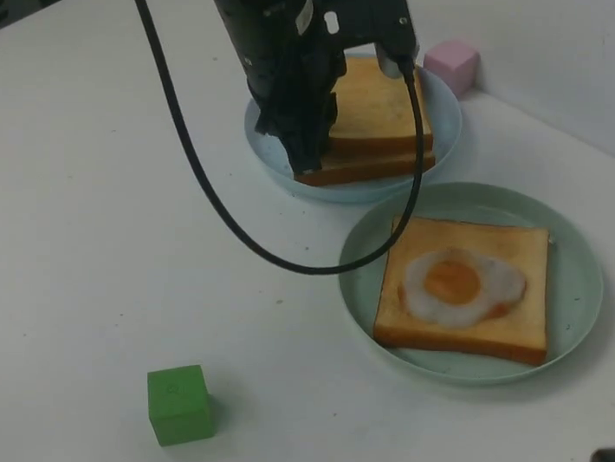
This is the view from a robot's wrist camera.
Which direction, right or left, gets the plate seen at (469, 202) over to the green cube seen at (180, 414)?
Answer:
left
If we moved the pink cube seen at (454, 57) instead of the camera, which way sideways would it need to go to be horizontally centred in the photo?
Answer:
left
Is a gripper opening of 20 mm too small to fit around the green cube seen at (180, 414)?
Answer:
yep
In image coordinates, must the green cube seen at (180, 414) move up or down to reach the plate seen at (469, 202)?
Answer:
up
